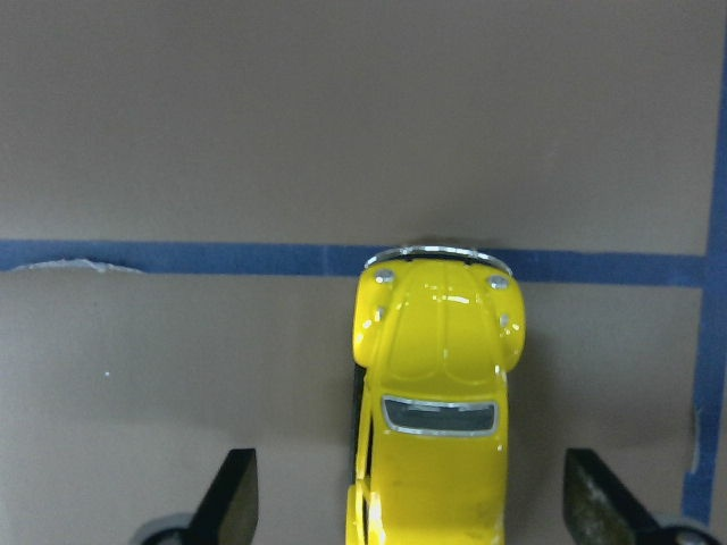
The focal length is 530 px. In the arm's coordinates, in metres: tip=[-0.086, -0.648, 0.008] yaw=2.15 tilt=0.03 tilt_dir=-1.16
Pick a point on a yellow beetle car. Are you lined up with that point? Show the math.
Yellow beetle car: pixel (440, 311)
Where the gripper would land: (407, 462)
Gap right in the image ≈ 0.008 m
Gap up in the image ≈ 0.050 m
Image right, in the arm's axes = (cos(yaw), sin(yaw)) = (cos(2.15), sin(2.15)) = (-0.547, 0.837)
Image up, in the arm's axes = (-sin(yaw), cos(yaw)) = (-0.837, -0.547)
Move = gap right × image right + gap up × image up = 0.008 × (-0.547, 0.837) + 0.050 × (-0.837, -0.547) = (-0.046, -0.021) m
Target = tip + move = (-0.086, -0.648) + (-0.046, -0.021) = (-0.132, -0.669) m
Distance to move = √((-0.046)² + (-0.021)²) = 0.051 m
Lined up (within 0.02 m)? 0.051 ≥ 0.02, so no
